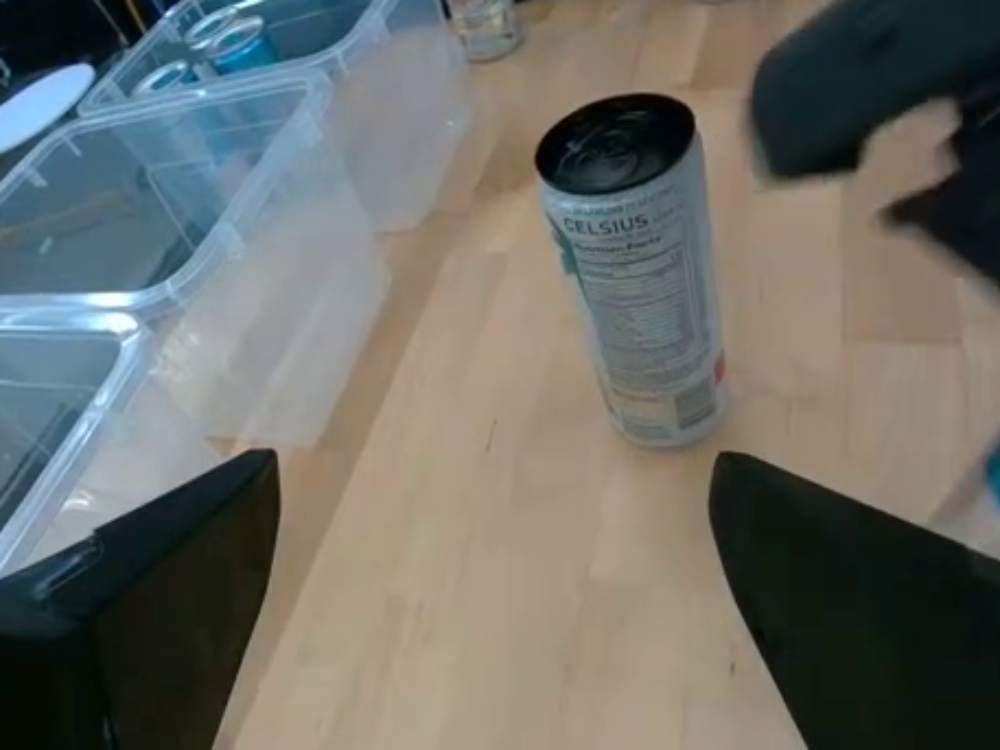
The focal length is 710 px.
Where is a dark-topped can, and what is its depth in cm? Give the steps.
Pixel: (642, 270)
Edges: (576, 285), (713, 256)
Apparent span = √((713 - 576)² + (285 - 256)²) = 140 px
Actual span ≈ 5.2 cm
Depth = focal length × actual span / apparent span = 710 × 5.2 / 140 = 26.4 cm
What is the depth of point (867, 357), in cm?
32.9
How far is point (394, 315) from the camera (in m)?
0.468
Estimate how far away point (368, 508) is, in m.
0.378
